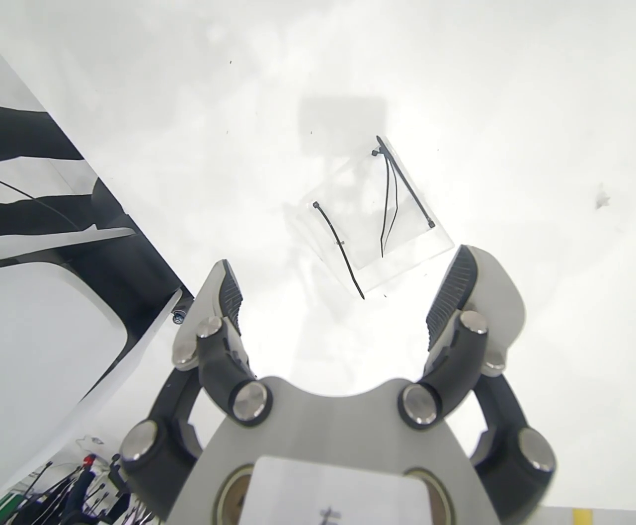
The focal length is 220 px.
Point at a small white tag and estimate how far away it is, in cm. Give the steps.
Pixel: (288, 491)
Edges: (248, 490), (427, 490)
Apparent size = 427 - 248 = 179 px
Real size ≈ 3.5 cm
Distance from the camera = focal length * real size / apparent size = 220 * 3.5 / 179 = 4.3 cm
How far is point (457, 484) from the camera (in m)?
0.05
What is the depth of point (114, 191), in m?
0.23
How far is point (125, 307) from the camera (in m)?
0.52
